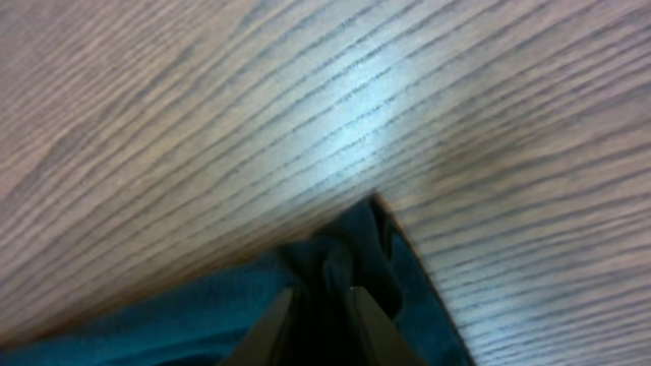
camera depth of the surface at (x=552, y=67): 14cm
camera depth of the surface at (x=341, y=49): 16cm
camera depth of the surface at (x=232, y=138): 18cm
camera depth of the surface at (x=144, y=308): 21cm
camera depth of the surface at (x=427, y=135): 15cm
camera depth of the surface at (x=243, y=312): 18cm
